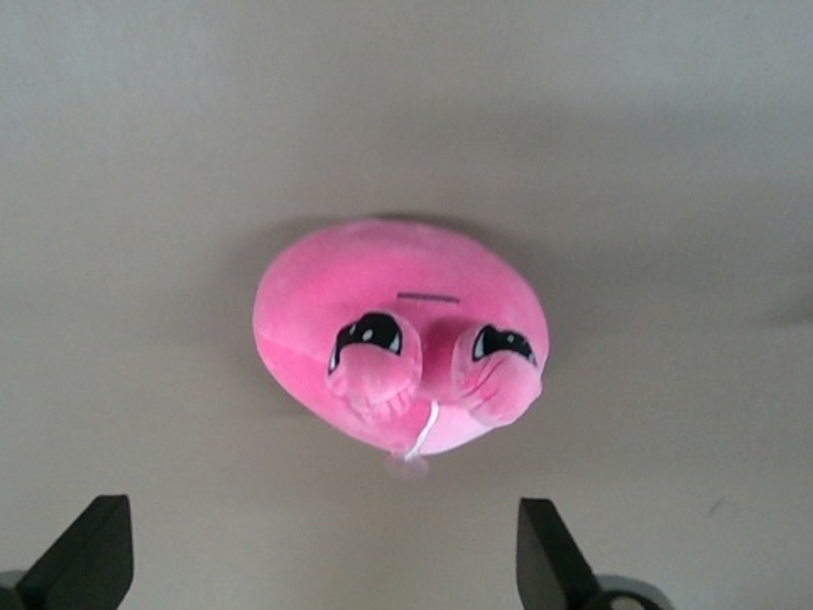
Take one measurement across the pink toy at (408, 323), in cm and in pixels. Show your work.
Physical size: about 14.4 cm
Opposite edges: (336, 428), (467, 239)
Size in pixels = sqrt((467 - 336)^2 + (428 - 239)^2) = 230 px
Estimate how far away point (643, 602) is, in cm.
10.8
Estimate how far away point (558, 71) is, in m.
0.458
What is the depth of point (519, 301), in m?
0.399
